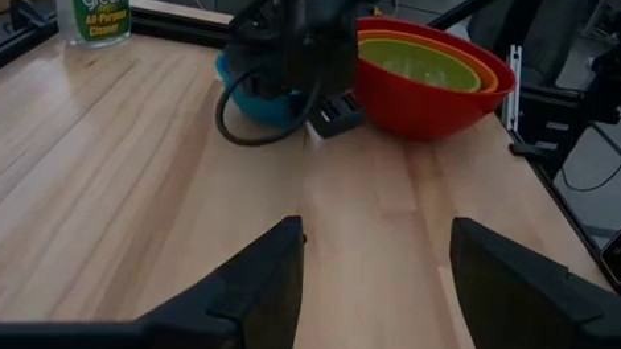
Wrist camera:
For this image, determine the depth of the spot at pixel 98,177.
[A] 27.2 inches
[B] 17.0 inches
[B]
Does the spot at pixel 418,110 sit beyond the 8 inches mark from the camera?
[A] Yes
[B] No
[A]
distance the spot at pixel 515,250 and the spot at pixel 98,177
[A] 36.7 inches
[B] 16.8 inches
[B]
Of the spot at pixel 533,136 and the spot at pixel 361,246, is the latter farther from the camera?
[A] Yes
[B] No
[B]
Please determine how far apart the spot at pixel 361,246 and the spot at pixel 118,157 are.
[A] 5.6 inches
[B] 10.5 inches
[B]
How far is the spot at pixel 118,157 from where the picture was taken?
[A] 8.5 inches
[B] 18.1 inches
[B]
Which one is deeper in the image, the spot at pixel 184,119 or the spot at pixel 515,250?
[A] the spot at pixel 184,119
[B] the spot at pixel 515,250
[A]
If you measured straight from the spot at pixel 184,119 to the spot at pixel 418,110 with a ruler, what would you get?
[A] 21.1 inches
[B] 11.4 inches
[B]
